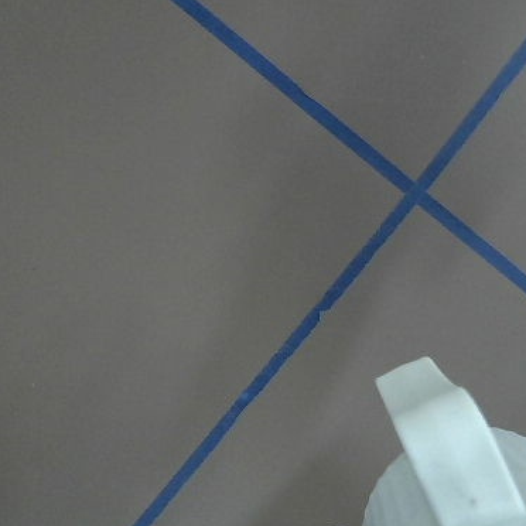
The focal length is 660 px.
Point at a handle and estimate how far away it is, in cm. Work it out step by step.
Pixel: (446, 436)
Opposite edges: (411, 462), (490, 427)
Span in pixels = √((490 − 411)² + (462 − 427)²) = 86 px
Real span ≈ 2.0 cm
Depth = focal length × real span / span in pixels = 660 × 2.0 / 86 = 15.3 cm
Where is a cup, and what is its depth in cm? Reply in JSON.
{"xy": [474, 498], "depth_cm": 15.0}
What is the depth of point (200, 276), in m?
0.45
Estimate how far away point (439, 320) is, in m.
0.46
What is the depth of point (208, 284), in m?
0.45
